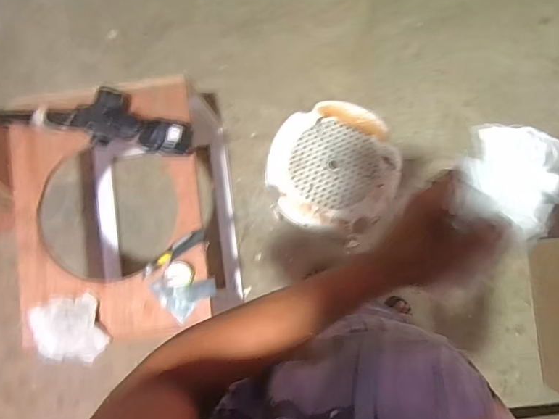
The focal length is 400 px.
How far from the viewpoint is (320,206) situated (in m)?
0.953

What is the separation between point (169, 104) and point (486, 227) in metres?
0.912

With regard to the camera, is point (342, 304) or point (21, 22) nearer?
point (342, 304)

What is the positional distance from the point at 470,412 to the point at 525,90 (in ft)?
4.707

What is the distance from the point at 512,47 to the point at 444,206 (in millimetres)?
1395

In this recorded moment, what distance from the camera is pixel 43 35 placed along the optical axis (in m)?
1.582

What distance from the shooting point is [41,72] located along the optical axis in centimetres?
157.9

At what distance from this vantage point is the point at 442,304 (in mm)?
1292

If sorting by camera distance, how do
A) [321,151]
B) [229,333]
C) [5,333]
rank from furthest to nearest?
[5,333]
[321,151]
[229,333]

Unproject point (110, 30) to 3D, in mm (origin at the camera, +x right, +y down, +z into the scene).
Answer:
(-621, -664, 1557)

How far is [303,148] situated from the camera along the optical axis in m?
0.972

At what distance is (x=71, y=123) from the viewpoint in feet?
3.093

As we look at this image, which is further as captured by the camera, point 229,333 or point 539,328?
point 539,328

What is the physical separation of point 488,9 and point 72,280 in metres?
1.602

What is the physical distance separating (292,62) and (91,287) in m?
0.981

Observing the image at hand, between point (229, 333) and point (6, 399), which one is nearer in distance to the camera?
point (229, 333)

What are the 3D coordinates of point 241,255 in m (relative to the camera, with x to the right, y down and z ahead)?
(-0.128, 0.157, 1.395)

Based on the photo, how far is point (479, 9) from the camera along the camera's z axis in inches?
55.91

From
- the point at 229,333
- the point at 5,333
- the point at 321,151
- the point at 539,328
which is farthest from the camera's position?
the point at 5,333

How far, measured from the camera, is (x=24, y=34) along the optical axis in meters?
1.573

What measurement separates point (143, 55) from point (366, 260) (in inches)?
56.48

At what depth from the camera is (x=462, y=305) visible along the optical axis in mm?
1279

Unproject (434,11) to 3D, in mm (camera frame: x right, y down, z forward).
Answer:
(570, -728, 1437)
